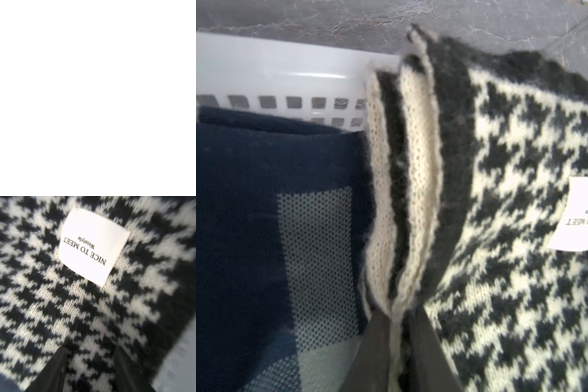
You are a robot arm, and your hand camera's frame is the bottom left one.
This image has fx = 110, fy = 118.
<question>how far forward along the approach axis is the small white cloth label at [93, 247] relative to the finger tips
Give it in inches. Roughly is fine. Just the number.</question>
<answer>1</answer>
